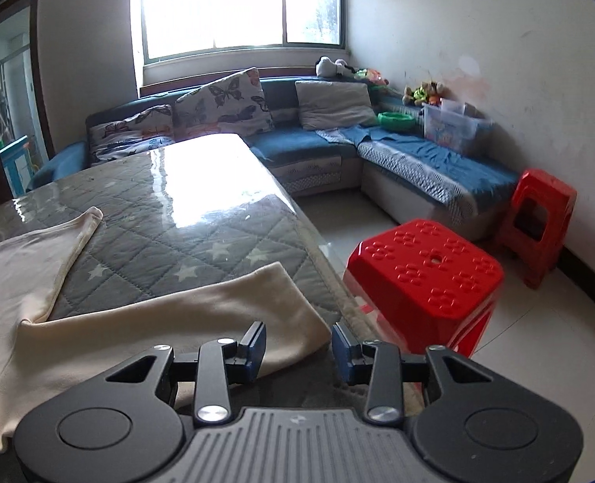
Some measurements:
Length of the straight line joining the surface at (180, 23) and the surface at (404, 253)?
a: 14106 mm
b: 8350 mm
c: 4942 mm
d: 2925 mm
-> d
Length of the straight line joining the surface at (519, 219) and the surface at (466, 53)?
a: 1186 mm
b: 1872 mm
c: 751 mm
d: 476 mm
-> a
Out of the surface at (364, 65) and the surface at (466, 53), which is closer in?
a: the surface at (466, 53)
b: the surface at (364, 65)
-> a
